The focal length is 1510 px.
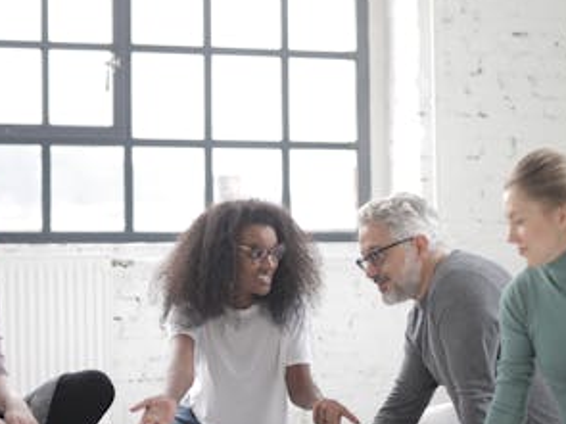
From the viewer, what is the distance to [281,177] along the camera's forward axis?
7062mm

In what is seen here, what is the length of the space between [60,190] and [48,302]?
1.88 feet

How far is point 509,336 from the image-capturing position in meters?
3.56

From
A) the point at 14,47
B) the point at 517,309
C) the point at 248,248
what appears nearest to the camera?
the point at 517,309

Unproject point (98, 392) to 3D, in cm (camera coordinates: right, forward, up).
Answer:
(-53, 431, -52)

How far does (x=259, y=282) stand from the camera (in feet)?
14.0

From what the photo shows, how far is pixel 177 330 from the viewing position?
4308 mm

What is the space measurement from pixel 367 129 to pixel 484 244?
789 mm

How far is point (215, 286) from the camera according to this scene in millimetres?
4267

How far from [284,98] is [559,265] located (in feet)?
12.1

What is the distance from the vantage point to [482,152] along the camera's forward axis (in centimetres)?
697

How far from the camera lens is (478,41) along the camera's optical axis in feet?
22.9

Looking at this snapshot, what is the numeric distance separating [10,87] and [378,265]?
3077 mm

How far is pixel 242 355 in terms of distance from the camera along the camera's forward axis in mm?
4295

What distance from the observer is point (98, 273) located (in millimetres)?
6445

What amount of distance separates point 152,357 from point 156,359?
19mm

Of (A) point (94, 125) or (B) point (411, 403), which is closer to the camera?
(B) point (411, 403)

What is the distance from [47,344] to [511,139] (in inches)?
92.1

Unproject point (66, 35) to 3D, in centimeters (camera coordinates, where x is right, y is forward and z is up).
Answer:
(-96, 669, 78)

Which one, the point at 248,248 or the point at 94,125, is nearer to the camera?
the point at 248,248

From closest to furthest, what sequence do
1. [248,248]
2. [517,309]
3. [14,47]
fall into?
[517,309] → [248,248] → [14,47]

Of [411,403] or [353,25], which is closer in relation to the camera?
[411,403]

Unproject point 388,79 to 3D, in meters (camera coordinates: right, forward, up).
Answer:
(0.50, 7.22, 0.63)
